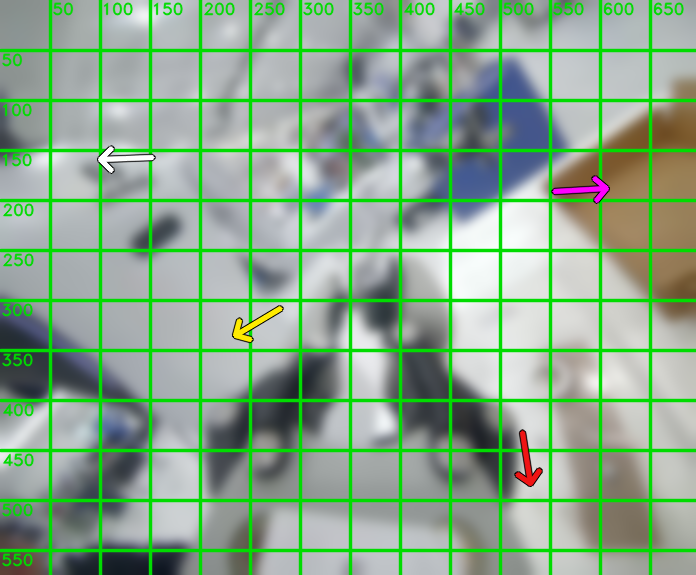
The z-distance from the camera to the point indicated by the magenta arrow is 45.9 centimetres.
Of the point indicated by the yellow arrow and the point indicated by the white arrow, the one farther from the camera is the point indicated by the yellow arrow.
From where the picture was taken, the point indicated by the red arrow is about 27.6 centimetres away.
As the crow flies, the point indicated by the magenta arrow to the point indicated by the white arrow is 75.0 centimetres.
